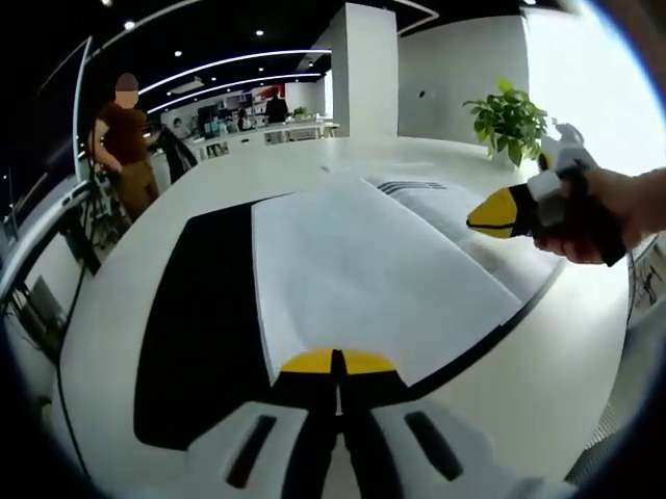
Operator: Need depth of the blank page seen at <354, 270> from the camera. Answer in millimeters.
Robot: Approximately 180 millimeters
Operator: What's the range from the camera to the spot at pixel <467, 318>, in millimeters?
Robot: Approximately 129 millimeters
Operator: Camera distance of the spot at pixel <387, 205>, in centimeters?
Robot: Approximately 26.8 centimeters
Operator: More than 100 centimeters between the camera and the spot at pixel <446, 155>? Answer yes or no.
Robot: No
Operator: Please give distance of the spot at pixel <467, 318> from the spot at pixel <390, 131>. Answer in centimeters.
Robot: Approximately 320.6 centimeters
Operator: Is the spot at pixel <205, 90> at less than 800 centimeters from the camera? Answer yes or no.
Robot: Yes
